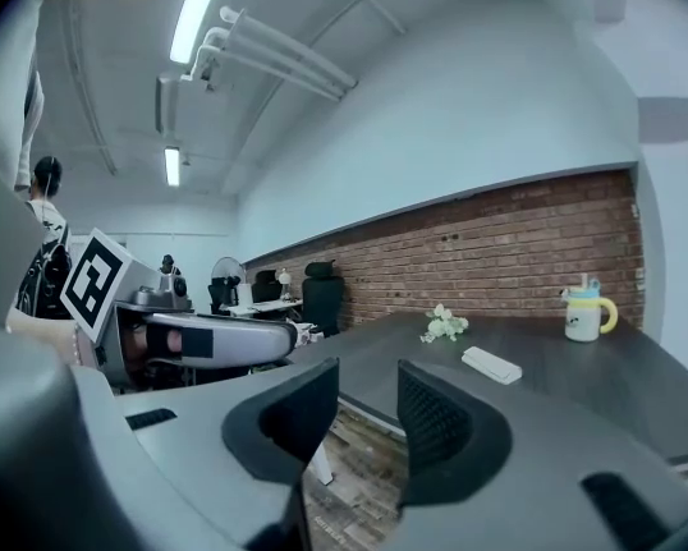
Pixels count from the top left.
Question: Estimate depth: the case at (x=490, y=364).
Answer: 37.3 cm

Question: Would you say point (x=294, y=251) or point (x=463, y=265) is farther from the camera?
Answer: point (x=294, y=251)

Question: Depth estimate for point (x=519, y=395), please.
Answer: 26.4 cm

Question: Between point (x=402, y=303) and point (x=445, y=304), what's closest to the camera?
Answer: point (x=445, y=304)

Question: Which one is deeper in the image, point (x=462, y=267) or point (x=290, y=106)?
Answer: point (x=290, y=106)

